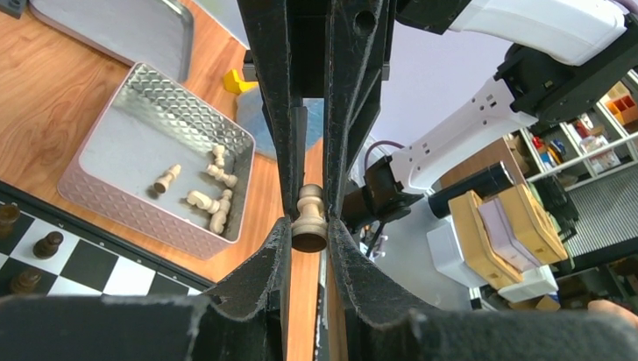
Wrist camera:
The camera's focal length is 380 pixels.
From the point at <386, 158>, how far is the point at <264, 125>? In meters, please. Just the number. 0.193
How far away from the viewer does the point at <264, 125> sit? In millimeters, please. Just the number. 540
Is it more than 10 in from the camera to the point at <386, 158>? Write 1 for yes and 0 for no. 1
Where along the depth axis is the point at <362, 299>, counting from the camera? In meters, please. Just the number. 0.074
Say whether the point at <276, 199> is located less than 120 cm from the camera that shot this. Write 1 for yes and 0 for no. 1
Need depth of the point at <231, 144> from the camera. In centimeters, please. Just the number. 51.2
